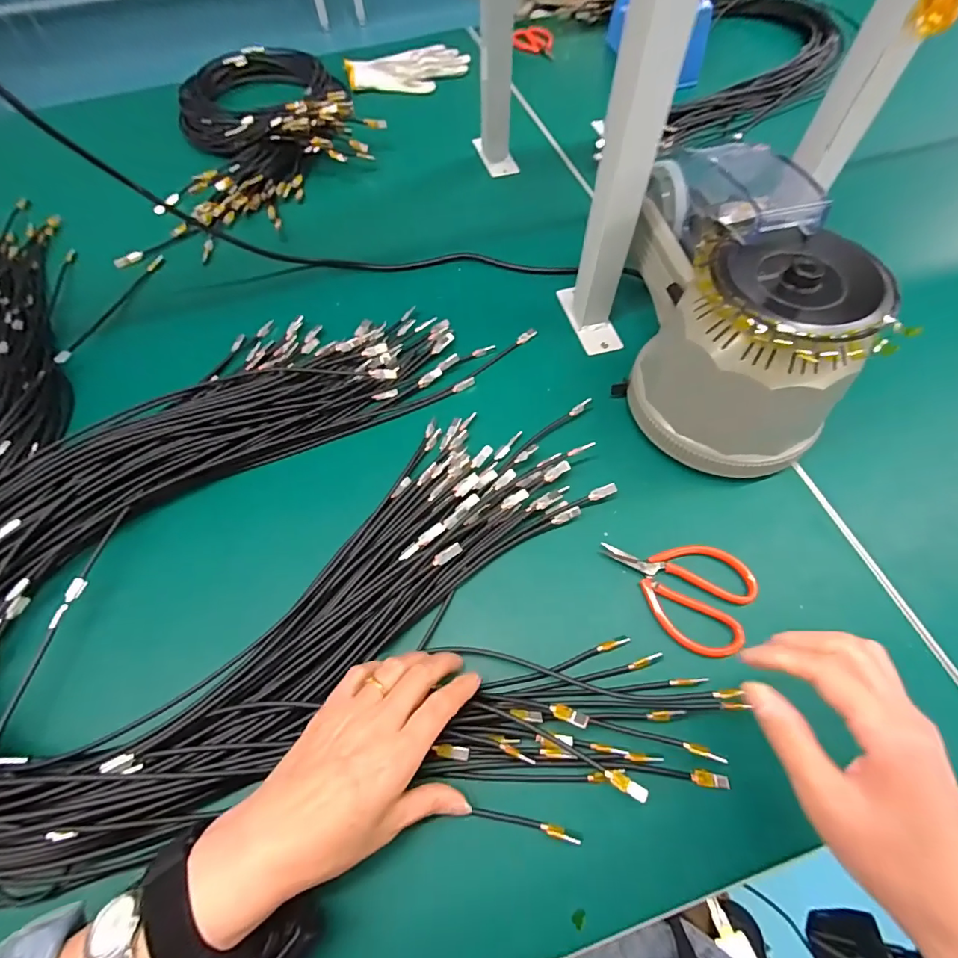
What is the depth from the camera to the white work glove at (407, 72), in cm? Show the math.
Edges: (348, 84), (470, 62)
Actual size across the line of sight ≈ 20.2 cm
Size in pixels = √((470 − 348)² + (84 − 62)²) = 124 px
Focal length ≈ 460 px
Distance = focal length × actual size / size in pixels = 460 × 20.2 / 124 = 74.9 cm
